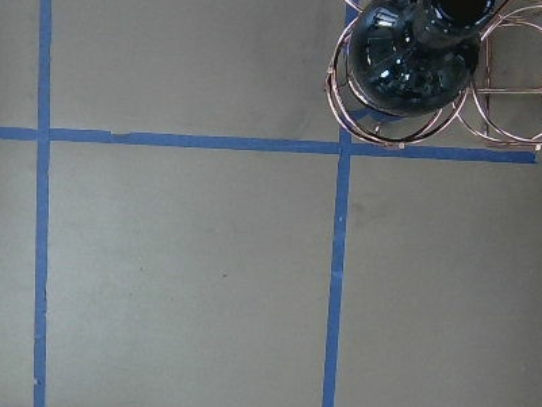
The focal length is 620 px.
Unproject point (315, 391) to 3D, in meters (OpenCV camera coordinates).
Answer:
(0.038, 0.159, 0.524)

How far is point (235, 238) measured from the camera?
515 mm

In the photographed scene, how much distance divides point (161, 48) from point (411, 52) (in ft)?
0.826

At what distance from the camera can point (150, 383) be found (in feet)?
1.744

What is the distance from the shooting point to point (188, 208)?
51.5 centimetres

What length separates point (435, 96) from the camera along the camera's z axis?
329 millimetres

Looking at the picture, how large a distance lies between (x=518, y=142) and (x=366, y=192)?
0.122 m

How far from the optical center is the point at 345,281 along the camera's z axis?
20.22 inches

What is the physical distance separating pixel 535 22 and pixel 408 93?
0.738ft

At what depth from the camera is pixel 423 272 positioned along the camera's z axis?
509mm

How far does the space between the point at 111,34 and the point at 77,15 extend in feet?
0.099

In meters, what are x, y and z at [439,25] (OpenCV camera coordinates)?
(0.067, -0.071, 0.246)

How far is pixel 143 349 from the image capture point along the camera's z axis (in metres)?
0.529

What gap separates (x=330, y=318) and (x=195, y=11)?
27.1cm

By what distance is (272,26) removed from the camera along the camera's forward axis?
49.7cm

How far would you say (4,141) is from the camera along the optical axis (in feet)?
1.698

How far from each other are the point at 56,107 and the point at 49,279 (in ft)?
0.464

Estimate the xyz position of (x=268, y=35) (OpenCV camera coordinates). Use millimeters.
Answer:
(-2, -133, 498)
